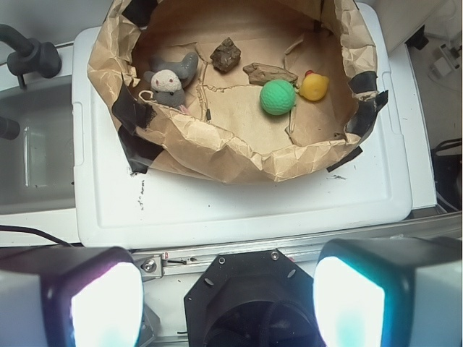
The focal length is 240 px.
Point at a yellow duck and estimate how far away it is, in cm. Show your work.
Pixel: (314, 85)
Endpoints: (309, 100), (318, 73)
Apparent span = √((318 − 309)² + (100 − 73)²) = 28 px
Physical span ≈ 3.1 cm
Depth = focal length × physical span ÷ apparent span = 240 × 3.1 ÷ 28 = 26.6 cm
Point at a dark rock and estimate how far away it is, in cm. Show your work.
Pixel: (226, 54)
Endpoints: (214, 68), (236, 46)
Apparent span = √((236 − 214)² + (68 − 46)²) = 31 px
Physical span ≈ 3.7 cm
Depth = focal length × physical span ÷ apparent span = 240 × 3.7 ÷ 31 = 28.6 cm
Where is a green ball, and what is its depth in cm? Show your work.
Pixel: (278, 97)
Endpoints: (277, 79), (277, 115)
Apparent span = 115 − 79 = 36 px
Physical span ≈ 4.0 cm
Depth = focal length × physical span ÷ apparent span = 240 × 4.0 ÷ 36 = 26.7 cm
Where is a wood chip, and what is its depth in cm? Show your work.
Pixel: (269, 73)
Endpoints: (247, 74), (295, 74)
Apparent span = 295 − 247 = 48 px
Physical span ≈ 5.9 cm
Depth = focal length × physical span ÷ apparent span = 240 × 5.9 ÷ 48 = 29.5 cm
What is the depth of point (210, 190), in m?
0.287
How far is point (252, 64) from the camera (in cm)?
29.2
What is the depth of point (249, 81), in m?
0.297
